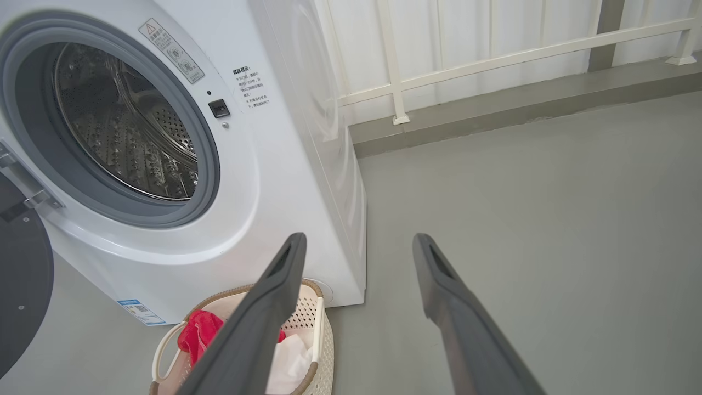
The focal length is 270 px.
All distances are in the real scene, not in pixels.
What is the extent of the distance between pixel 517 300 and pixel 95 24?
2.664 ft

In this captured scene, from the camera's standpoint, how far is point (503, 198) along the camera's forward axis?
799 millimetres

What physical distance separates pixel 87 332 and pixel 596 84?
210.1 cm

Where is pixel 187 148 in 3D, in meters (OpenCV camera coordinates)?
(-0.499, -0.220, 0.835)

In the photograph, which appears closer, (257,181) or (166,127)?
(257,181)

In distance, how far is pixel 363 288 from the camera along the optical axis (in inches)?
24.46

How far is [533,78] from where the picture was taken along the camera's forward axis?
1278 mm

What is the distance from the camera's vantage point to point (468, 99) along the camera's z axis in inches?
52.29

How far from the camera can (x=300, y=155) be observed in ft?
1.281

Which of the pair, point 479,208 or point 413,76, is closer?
point 479,208

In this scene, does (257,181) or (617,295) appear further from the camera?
(617,295)

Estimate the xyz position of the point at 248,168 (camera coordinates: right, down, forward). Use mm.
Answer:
(-159, -81, 427)

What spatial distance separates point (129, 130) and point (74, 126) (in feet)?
0.818

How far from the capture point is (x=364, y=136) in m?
1.273

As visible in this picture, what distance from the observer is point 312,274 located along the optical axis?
21.66 inches

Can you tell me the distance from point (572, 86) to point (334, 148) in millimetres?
1218

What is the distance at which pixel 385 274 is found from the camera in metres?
0.697

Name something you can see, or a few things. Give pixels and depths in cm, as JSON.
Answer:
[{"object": "low grey ledge", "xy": [520, 105], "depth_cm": 110.6}, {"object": "white railing", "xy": [468, 69], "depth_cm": 119.2}]
